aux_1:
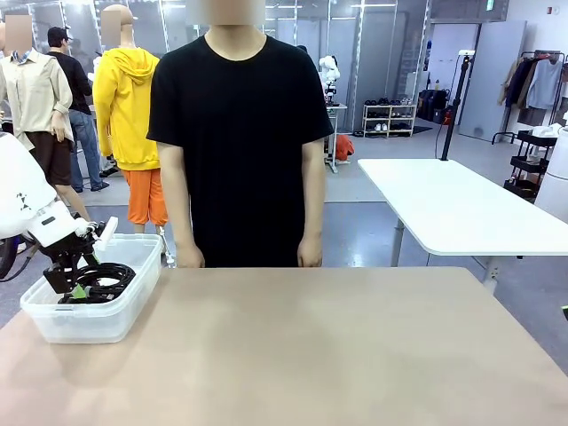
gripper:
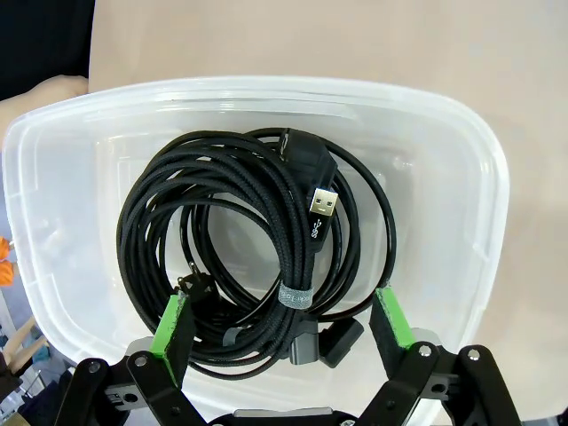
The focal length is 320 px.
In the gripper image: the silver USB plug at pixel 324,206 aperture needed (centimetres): 1.4
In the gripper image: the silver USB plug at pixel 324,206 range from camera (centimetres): 18.4
